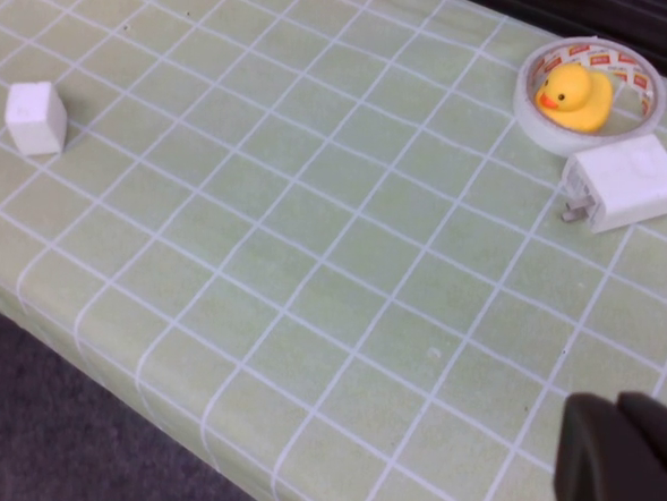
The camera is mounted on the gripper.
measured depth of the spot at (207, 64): 492 mm
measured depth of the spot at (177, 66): 491 mm
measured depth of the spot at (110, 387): 430 mm
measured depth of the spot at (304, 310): 392 mm
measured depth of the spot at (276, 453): 355 mm
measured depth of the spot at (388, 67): 485 mm
